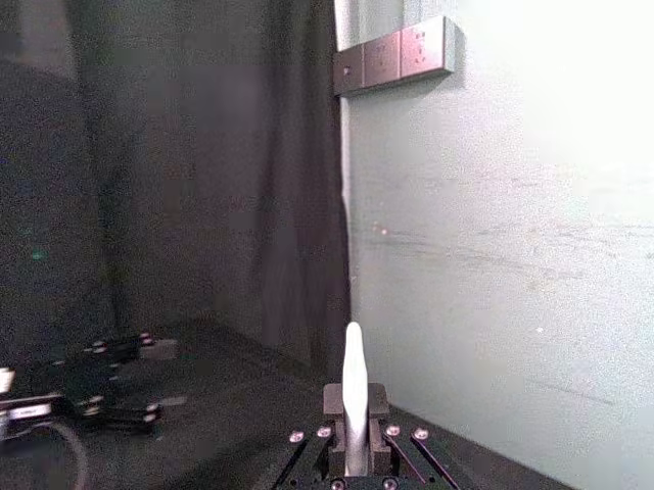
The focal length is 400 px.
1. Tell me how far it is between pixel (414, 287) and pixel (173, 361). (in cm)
47.7 cm.
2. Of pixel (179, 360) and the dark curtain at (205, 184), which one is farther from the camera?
The dark curtain at (205, 184).
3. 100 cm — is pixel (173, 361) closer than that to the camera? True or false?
True.
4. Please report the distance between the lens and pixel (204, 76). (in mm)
785 mm.
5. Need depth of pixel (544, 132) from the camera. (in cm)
62.4 cm.
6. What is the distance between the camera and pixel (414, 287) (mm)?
829 mm.
